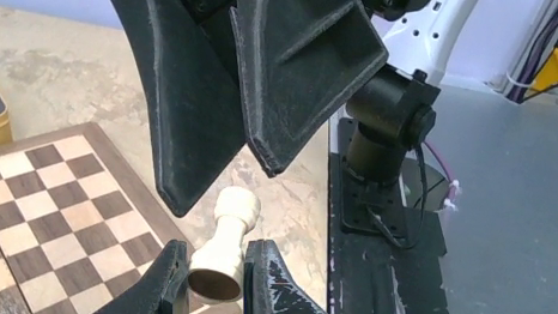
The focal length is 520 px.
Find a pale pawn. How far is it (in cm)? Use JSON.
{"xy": [216, 261], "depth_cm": 13.2}
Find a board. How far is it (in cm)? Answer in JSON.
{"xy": [36, 227], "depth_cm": 45.1}
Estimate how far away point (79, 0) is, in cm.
82.6
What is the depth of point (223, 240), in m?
0.138
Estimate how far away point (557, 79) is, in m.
0.818
